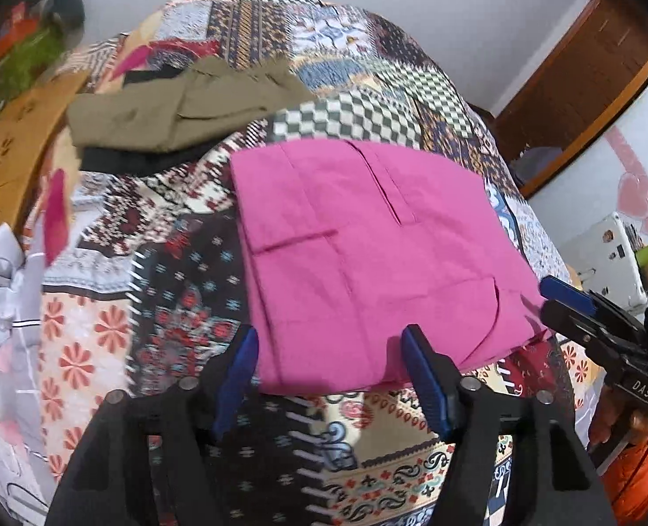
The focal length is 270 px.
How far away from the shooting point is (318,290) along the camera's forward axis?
13.9cm

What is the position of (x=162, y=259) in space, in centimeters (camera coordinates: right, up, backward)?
(-12.5, 0.3, -18.4)

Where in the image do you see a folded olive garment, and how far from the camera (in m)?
(179, 114), 0.276 m

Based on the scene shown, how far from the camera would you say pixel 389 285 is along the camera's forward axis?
14.6cm

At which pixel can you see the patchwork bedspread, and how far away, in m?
(188,294), 0.163 m

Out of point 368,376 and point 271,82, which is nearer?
point 368,376

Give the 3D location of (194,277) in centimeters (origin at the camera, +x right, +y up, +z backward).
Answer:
(-8.8, -1.0, -16.9)

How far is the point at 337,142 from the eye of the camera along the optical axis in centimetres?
21.1

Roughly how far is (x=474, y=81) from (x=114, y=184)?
234.9 cm

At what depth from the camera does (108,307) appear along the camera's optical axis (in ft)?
0.599

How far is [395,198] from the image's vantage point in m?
0.187

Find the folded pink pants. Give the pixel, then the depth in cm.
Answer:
(364, 259), 15.3 cm

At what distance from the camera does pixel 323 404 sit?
12.6 cm

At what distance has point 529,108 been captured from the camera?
1.424m

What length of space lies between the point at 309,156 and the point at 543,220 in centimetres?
151.8

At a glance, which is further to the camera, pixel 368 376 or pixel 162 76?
pixel 162 76

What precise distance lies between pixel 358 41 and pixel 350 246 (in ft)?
1.897

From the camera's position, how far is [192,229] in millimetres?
191

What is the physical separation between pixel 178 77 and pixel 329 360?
43.9 cm

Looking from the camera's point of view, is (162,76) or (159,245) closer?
(159,245)
